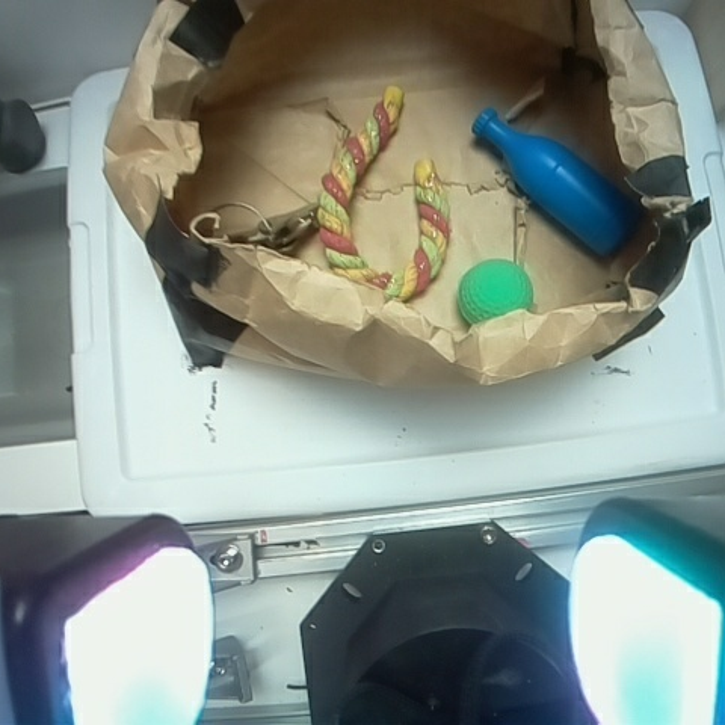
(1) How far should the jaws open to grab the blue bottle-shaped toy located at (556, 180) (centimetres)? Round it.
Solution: ~3 centimetres.
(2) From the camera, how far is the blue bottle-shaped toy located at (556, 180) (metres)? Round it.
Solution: ~0.27 metres.
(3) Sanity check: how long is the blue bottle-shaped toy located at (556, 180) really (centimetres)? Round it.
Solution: ~11 centimetres.
